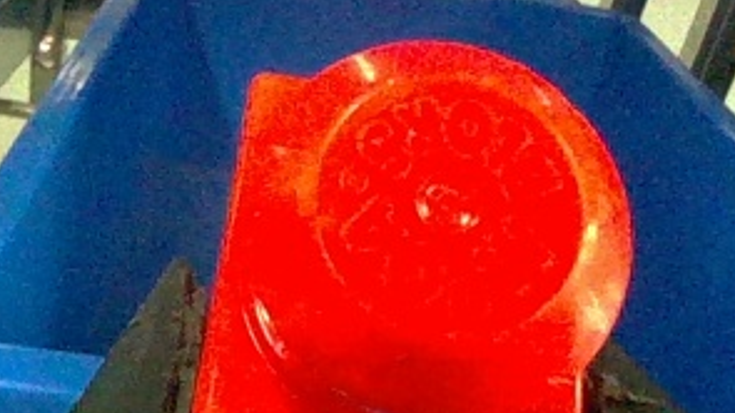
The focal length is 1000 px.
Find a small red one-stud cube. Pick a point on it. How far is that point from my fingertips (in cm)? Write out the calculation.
Where the fingertips would meet: at (353, 293), depth: about 10.1 cm
Small red one-stud cube: at (437, 250), depth: about 7.4 cm
Ahead = object depth - fingertip depth = 7.4 - 10.1 = -2.7 cm
Right of the fingertips: about 0.4 cm
Down from the fingertips: about -0.9 cm
Distance = sqrt(ahead^2 + right^2 + down^2) = sqrt((-2.7)^2 + 0.4^2 + (-0.9)^2) = 2.9 cm
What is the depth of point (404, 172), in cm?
7.7
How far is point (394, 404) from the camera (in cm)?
7.4
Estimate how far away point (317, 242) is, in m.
0.075
